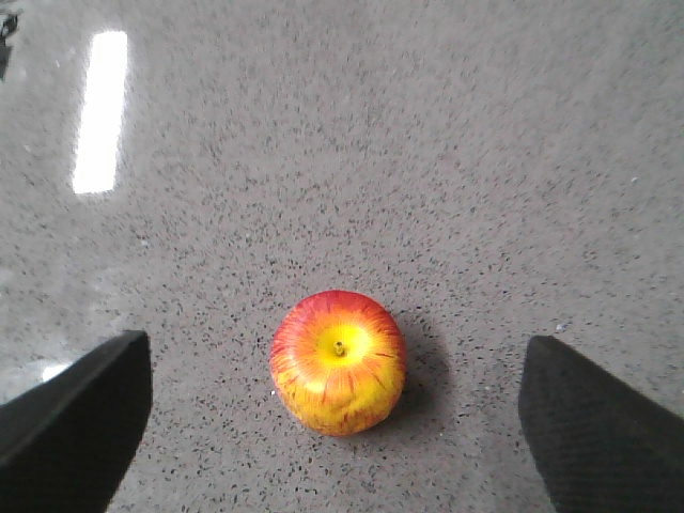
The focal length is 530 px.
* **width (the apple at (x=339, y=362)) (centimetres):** 6.9
